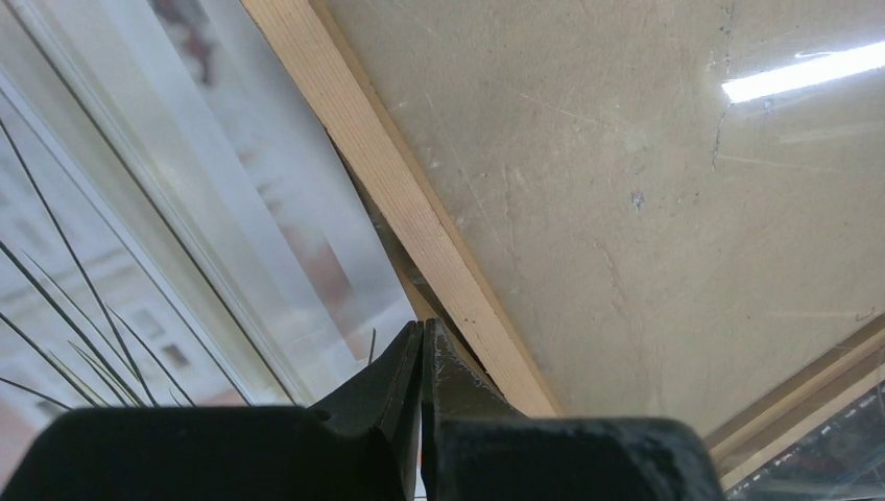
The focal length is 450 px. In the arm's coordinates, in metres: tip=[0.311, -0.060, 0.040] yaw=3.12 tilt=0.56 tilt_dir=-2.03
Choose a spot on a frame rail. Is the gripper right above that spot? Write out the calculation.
Frame rail: pixel (419, 208)
Where the gripper would land: (409, 295)
Gap right in the image ≈ -0.001 m
Gap up in the image ≈ 0.041 m
Image right, in the arm's axes = (cos(yaw), sin(yaw)) = (cos(3.12), sin(3.12)) = (-1.000, 0.022)
Image up, in the arm's axes = (-sin(yaw), cos(yaw)) = (-0.022, -1.000)
Move = gap right × image right + gap up × image up = -0.001 × (-1.000, 0.022) + 0.041 × (-0.022, -1.000) = (0.000, -0.041) m
Target = tip + move = (0.311, -0.060) + (0.000, -0.041) = (0.311, -0.101) m
Length of the move = √(0.000² + (-0.041)²) = 0.041 m
Lined up (within 0.02 m)? 0.041 ≥ 0.02, so no
